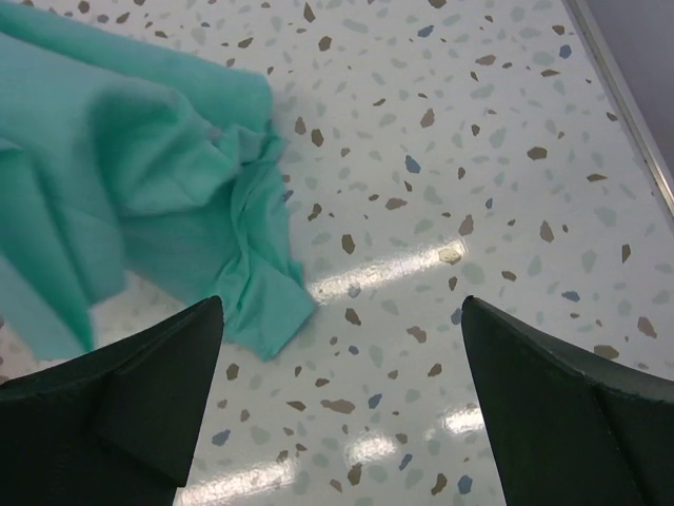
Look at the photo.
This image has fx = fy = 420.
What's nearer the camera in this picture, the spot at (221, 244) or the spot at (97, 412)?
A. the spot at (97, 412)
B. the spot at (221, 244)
A

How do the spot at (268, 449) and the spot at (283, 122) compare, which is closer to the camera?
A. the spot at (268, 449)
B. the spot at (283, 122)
A

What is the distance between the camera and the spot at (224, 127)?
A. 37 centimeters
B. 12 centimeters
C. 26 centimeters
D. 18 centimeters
A

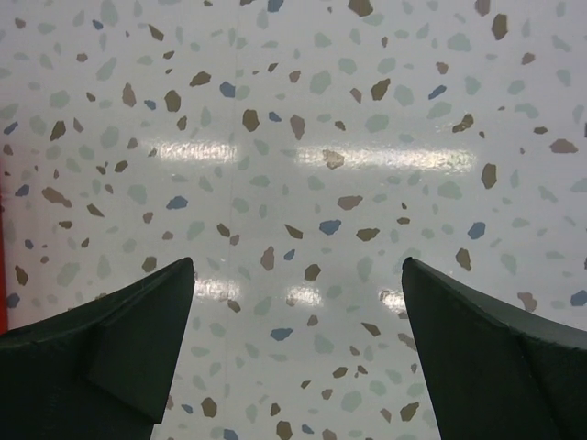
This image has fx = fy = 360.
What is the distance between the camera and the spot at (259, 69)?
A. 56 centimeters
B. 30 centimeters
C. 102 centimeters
B

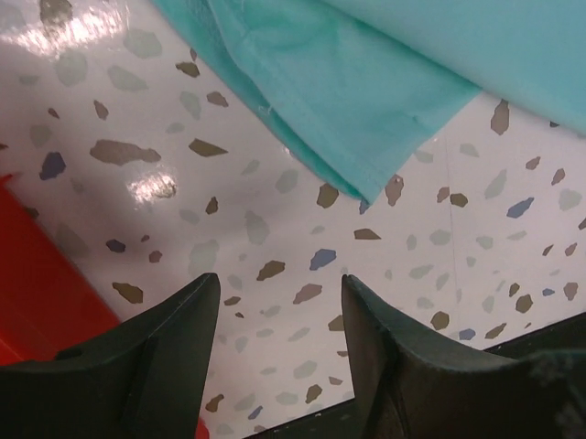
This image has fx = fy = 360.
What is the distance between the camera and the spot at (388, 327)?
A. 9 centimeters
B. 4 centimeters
A

